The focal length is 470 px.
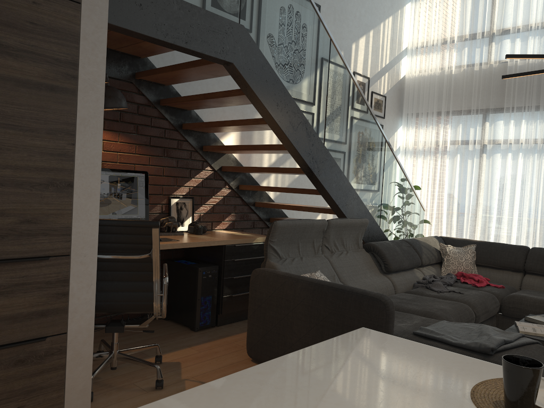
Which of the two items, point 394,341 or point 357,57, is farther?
point 357,57

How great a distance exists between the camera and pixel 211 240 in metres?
3.86

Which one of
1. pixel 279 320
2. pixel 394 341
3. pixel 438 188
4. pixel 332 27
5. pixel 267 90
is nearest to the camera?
pixel 394 341

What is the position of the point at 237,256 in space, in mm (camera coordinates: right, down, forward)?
(-296, 457, 4069)

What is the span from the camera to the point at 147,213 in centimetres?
385

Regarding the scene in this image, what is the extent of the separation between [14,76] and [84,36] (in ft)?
1.24

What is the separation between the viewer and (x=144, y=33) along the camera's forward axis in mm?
2566

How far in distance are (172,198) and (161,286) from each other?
789 millimetres

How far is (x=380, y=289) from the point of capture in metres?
3.87

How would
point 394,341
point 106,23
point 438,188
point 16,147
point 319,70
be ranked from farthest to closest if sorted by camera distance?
point 438,188, point 319,70, point 106,23, point 16,147, point 394,341

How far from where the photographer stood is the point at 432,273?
4669mm

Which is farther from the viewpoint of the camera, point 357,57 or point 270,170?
point 357,57

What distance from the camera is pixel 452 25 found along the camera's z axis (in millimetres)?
6770

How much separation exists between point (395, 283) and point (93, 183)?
2.78 meters

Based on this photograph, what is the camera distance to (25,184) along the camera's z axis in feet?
6.60

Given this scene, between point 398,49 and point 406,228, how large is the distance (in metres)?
3.31

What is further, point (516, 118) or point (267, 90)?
point (516, 118)

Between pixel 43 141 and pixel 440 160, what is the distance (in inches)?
233

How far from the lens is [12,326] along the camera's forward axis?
2.01 meters

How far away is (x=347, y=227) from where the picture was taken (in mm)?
3957

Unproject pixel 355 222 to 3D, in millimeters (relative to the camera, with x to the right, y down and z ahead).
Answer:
(711, 157, 4029)

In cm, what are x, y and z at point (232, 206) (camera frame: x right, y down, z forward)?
(-40, 3, 481)

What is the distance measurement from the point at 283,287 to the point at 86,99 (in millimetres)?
1634
